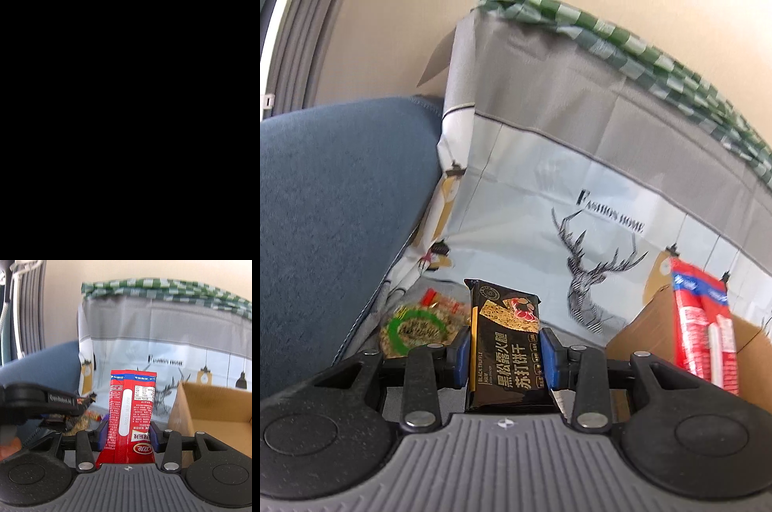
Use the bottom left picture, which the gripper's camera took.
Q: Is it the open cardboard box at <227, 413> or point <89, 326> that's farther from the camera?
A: Point <89, 326>.
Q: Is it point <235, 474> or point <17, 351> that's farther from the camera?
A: Point <17, 351>.
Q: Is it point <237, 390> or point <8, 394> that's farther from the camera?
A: Point <237, 390>.
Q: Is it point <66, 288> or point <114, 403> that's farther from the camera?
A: Point <66, 288>.
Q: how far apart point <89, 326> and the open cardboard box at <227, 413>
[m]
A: 0.533 meters.
